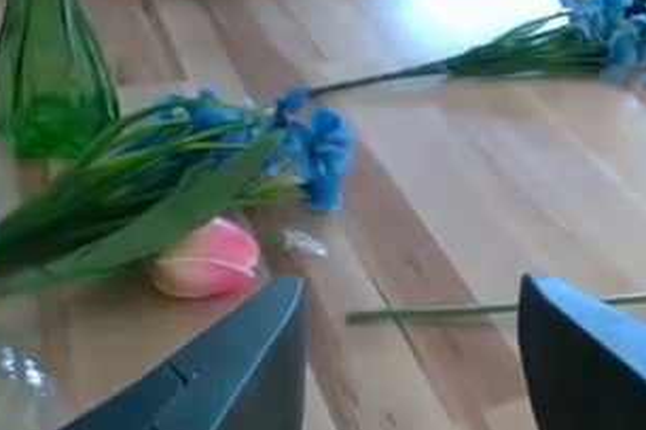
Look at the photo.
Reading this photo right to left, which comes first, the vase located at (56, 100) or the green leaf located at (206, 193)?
the green leaf
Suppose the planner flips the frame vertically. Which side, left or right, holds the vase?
left
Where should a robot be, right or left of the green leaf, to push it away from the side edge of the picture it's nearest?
left
